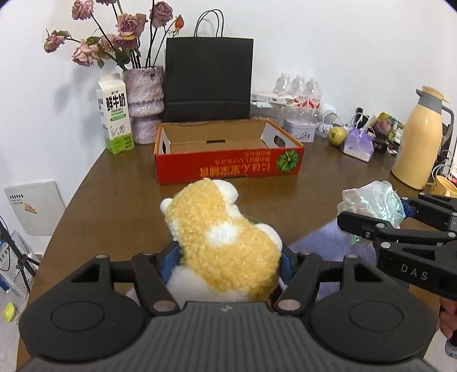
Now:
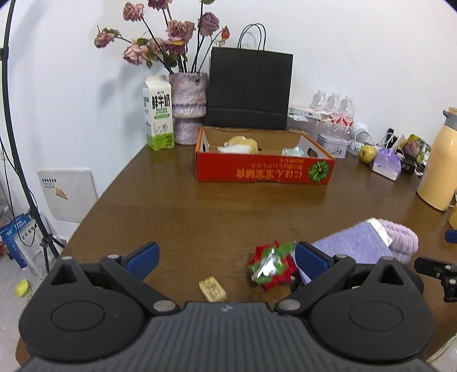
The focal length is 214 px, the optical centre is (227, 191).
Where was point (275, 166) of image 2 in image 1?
[240, 161]
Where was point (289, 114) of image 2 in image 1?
[252, 102]
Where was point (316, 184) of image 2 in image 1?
[286, 175]
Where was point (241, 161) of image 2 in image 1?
[203, 159]
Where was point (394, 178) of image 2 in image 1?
[367, 159]
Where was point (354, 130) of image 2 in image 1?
[321, 112]
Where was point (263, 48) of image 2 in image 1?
[221, 34]
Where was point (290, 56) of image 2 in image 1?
[251, 40]
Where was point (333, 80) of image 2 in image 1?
[297, 62]
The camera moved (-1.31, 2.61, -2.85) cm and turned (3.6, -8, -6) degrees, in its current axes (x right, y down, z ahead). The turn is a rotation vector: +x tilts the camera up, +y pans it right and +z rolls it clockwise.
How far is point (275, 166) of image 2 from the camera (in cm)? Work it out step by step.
Match in image 1: (240, 161)
Lens distortion: small
Without the rotation = (240, 161) rotated by (-3.6, 8, 6) degrees = (273, 177)
Shift in y = 177 - 166 = 11 px
Pixels from centre = 177 - 191 = -14 px
Depth = (focal length × move down - pixels from centre × move ahead) / shift = (214 × 2.61 - (-14) × (-2.85)) / 11 = (558.54 - 39.9) / 11 = 518.64 / 11 = 47.1 cm
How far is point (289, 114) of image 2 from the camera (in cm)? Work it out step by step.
Match in image 1: (252, 102)
Lens distortion: too large to triangulate
Depth by eye ≈ 65.0 cm
